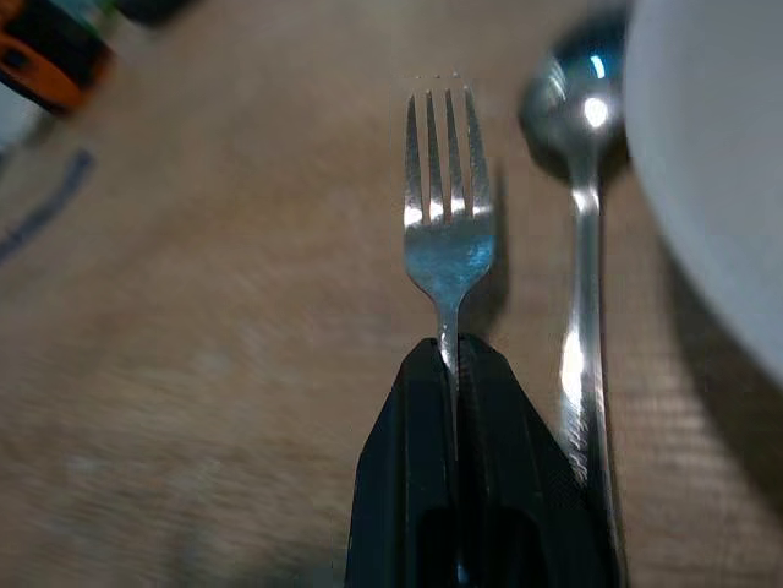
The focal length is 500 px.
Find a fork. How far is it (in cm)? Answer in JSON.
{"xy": [449, 241], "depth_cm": 11.5}
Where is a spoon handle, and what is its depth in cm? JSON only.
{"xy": [582, 417], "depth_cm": 9.6}
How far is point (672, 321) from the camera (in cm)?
9.7
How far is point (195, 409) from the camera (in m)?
0.161
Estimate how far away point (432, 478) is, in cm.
6.7
